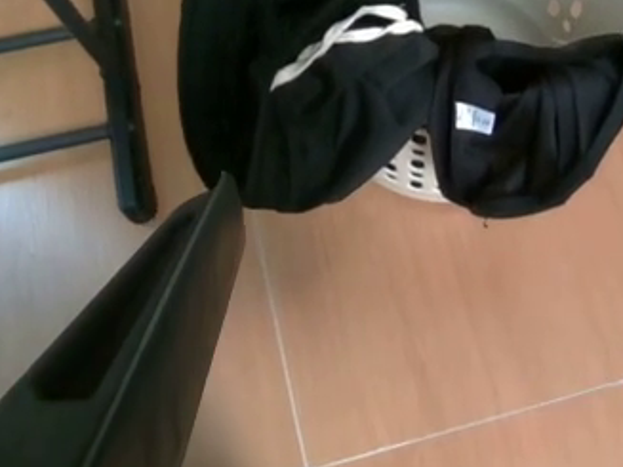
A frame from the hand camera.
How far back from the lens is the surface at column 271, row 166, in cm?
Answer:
51.1 centimeters
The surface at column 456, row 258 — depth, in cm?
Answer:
78.4 centimeters
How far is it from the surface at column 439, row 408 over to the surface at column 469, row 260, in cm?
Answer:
19.0 centimeters
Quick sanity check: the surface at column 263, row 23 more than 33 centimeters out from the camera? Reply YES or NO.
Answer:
YES
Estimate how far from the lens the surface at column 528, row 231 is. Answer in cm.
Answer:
78.0 centimeters
